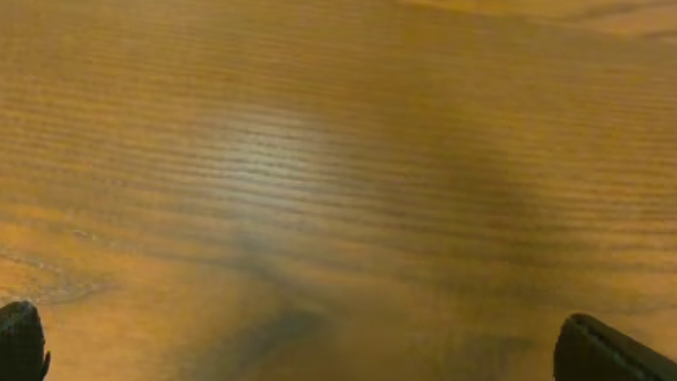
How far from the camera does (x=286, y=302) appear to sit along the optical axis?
7.81 inches

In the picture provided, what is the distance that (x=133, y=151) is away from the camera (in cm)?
21.6

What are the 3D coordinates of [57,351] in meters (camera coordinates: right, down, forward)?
(-0.096, 0.055, 0.175)

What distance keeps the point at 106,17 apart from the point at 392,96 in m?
0.147

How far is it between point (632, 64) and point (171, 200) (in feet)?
0.836

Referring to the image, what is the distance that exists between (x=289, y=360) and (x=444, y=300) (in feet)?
0.210

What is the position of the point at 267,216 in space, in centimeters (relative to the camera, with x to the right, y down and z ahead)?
(-2.9, 1.0, 21.3)

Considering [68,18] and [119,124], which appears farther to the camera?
[68,18]

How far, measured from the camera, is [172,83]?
236 millimetres

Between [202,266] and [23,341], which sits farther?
[202,266]

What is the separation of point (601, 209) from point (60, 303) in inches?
8.92

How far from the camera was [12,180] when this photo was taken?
0.655 ft

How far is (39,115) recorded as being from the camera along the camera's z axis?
21.6 centimetres

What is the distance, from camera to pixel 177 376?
0.179 meters

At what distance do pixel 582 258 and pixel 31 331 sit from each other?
20.9 centimetres

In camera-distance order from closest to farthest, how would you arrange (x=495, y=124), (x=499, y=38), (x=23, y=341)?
(x=23, y=341) → (x=495, y=124) → (x=499, y=38)

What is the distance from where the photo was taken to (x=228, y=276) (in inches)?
7.82

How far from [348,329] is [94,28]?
0.184 meters

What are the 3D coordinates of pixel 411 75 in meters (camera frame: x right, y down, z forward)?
(0.036, -0.058, 0.264)

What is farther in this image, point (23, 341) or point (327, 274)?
point (327, 274)

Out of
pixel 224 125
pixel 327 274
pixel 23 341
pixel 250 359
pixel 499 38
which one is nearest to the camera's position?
pixel 23 341

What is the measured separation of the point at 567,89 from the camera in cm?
27.8

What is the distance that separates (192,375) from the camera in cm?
18.0
